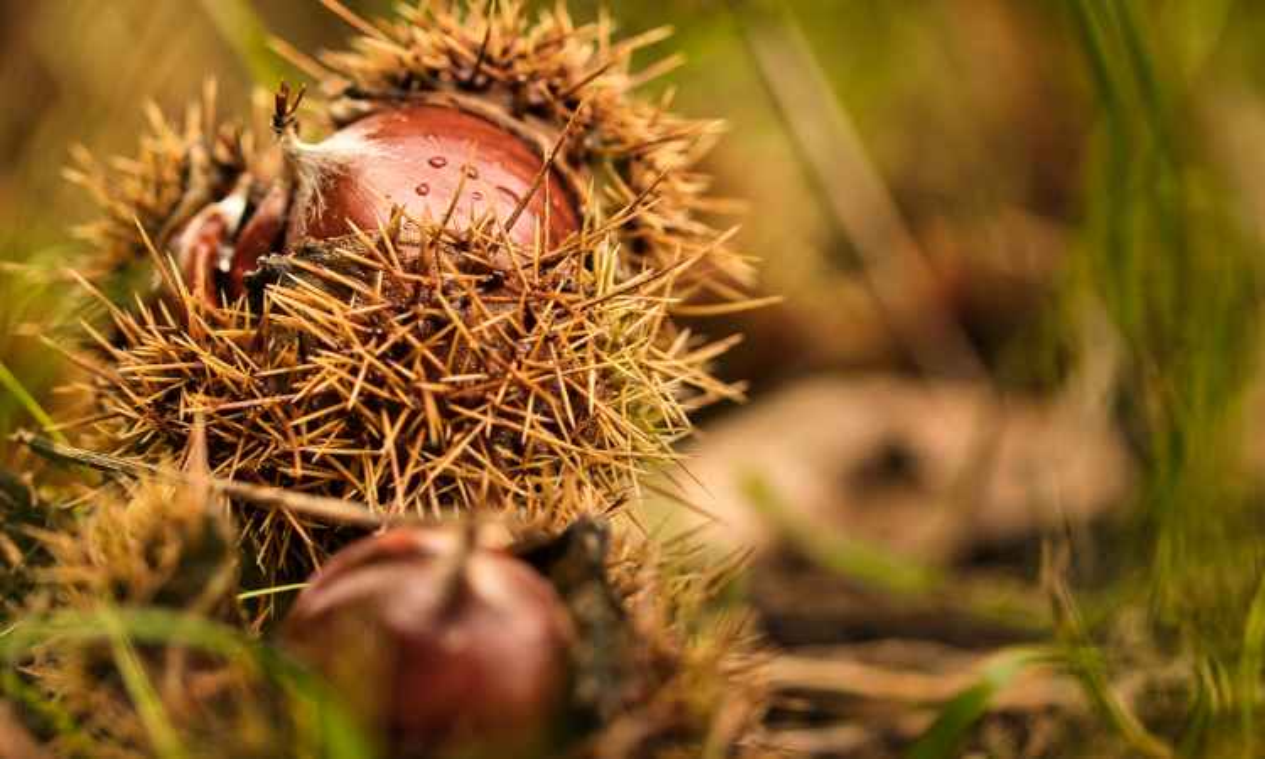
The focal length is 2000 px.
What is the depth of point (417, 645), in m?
0.172
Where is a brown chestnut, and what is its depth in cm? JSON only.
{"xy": [425, 176], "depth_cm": 21.0}
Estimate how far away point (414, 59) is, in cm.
22.8
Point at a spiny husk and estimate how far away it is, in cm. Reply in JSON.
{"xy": [419, 382], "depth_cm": 20.0}
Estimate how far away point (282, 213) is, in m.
0.217
